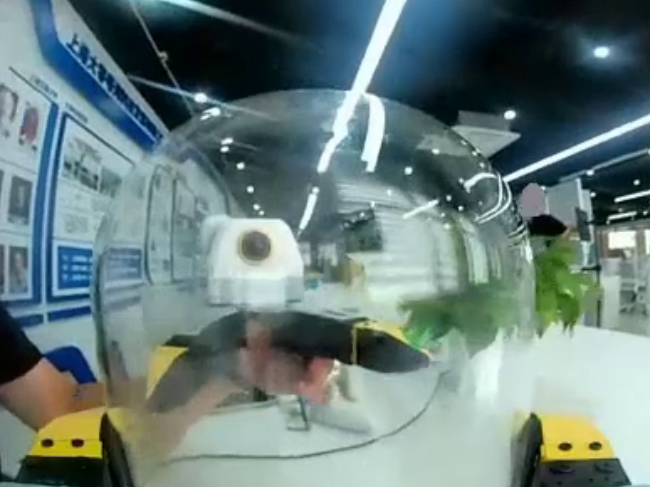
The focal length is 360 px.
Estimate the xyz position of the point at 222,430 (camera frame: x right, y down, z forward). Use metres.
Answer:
(-0.021, 0.039, 0.065)

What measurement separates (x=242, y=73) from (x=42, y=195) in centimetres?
224.0

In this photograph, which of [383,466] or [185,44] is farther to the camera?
[185,44]

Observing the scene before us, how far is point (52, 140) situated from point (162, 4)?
137.7cm

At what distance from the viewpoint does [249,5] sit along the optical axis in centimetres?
216.9

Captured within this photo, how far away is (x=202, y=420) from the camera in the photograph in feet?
0.21

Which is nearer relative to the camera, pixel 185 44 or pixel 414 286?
pixel 414 286

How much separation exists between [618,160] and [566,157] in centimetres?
86.5

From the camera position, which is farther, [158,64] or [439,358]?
[158,64]

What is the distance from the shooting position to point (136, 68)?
2508mm

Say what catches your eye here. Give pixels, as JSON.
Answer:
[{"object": "green plant", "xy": [509, 311]}, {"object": "clear dome cover", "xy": [308, 234]}]

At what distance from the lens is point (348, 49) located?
267.7 centimetres

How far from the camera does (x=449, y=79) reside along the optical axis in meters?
3.01

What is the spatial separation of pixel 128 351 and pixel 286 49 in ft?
10.35

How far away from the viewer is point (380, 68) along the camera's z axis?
9.798 ft

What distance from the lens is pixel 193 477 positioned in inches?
2.46

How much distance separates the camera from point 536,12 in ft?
6.25

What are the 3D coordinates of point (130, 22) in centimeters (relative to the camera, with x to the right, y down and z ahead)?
(-148.0, -169.0, 201.9)
